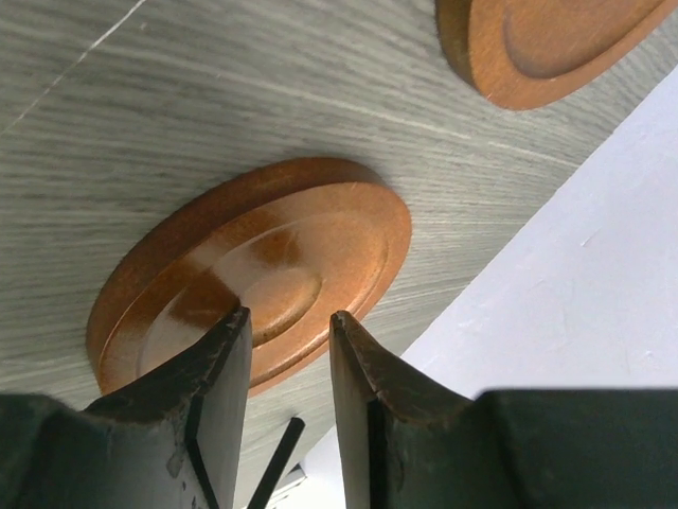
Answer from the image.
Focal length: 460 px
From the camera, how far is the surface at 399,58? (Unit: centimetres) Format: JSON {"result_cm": 11.0}
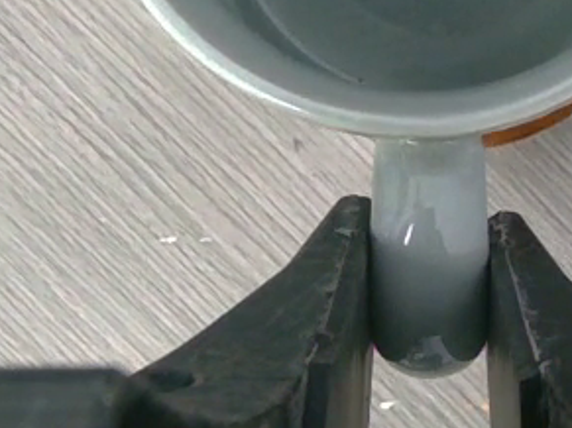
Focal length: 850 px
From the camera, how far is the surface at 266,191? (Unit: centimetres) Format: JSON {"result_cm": 24.0}
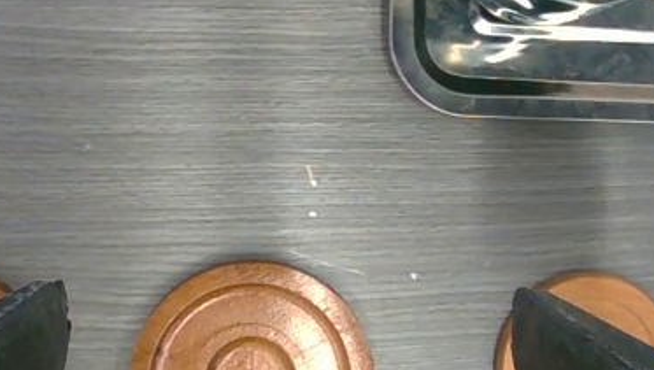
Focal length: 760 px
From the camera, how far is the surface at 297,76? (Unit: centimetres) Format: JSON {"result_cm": 34.9}
